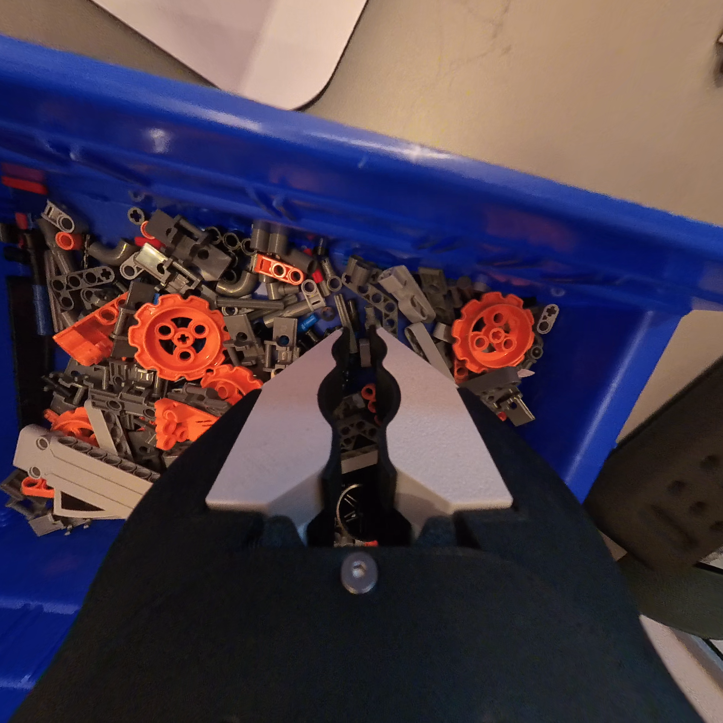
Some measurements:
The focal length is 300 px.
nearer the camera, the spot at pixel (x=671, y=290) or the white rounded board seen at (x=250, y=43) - The spot at pixel (x=671, y=290).
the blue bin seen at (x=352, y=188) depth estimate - 6.2 centimetres.
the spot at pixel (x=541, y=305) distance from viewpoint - 15.4 centimetres.
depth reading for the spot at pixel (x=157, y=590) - 5.0 centimetres.
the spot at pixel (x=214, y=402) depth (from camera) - 13.3 centimetres.
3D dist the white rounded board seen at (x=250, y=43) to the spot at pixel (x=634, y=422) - 27.7 centimetres.
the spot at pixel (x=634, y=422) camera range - 18.6 centimetres.
